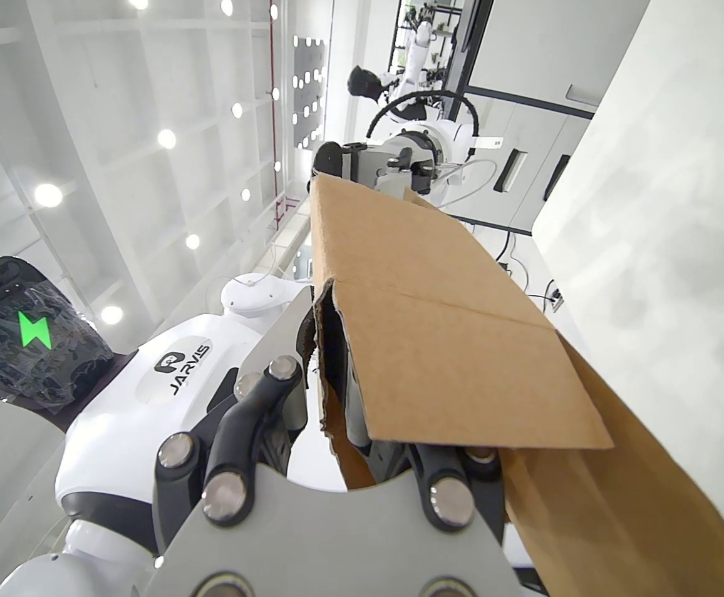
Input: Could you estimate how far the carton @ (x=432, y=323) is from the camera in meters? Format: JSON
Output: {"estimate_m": 0.090}
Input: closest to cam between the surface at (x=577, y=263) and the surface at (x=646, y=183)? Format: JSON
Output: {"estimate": "surface at (x=646, y=183)"}
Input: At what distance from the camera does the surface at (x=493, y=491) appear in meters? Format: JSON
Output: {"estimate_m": 0.066}
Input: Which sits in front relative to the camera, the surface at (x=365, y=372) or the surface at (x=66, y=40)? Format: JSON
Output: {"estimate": "surface at (x=365, y=372)"}
